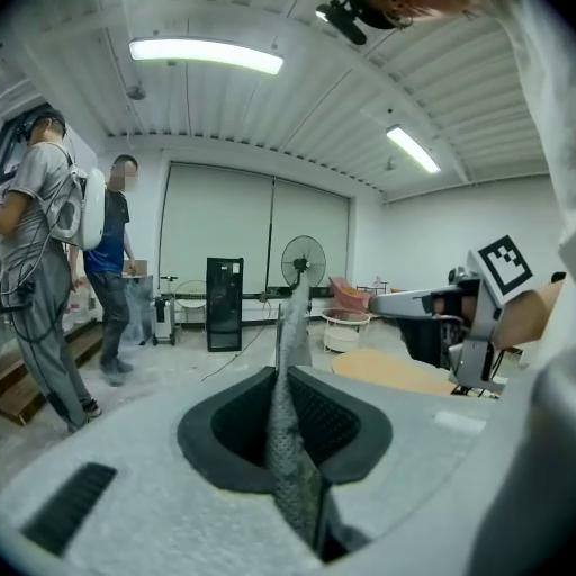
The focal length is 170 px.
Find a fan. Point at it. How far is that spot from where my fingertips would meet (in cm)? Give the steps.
Where the fingertips would meet: pixel (290, 361), depth ≈ 11.0 cm
Fan: pixel (303, 257), depth ≈ 244.0 cm
Ahead = object depth - fingertip depth = 244.0 - 11.0 = 233.0 cm
Right of the fingertips ≈ 34.1 cm
Down from the fingertips ≈ -44.1 cm
Straight-line distance = √(ahead² + right² + down²) = √(233.0² + 34.1² + (-44.1)²) = 239.6 cm
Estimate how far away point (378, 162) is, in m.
2.404
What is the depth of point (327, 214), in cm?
334.3
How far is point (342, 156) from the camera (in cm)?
247.6
